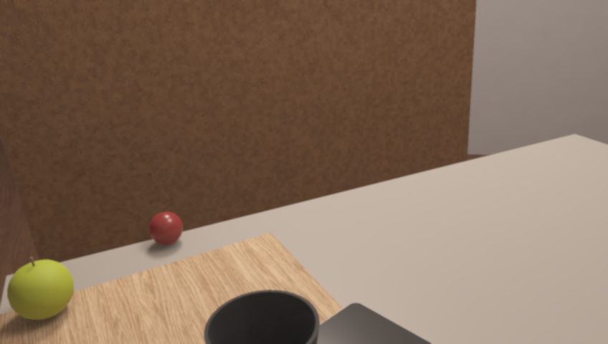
is the camera less than 40 cm away from the ball located at (165, 228)
Answer in JSON.

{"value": false}

How far does the camera sit from pixel (25, 254) (cm)? Answer in JSON.

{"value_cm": 244.8}

the depth at pixel (329, 336) (cm)? Answer in JSON.

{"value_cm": 48.3}

What is the depth value of pixel (255, 325) (cm)? Answer in JSON.

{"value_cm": 44.0}

Check whether pixel (344, 309) lies at a greater depth than pixel (431, 63). Answer in JSON.

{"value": false}

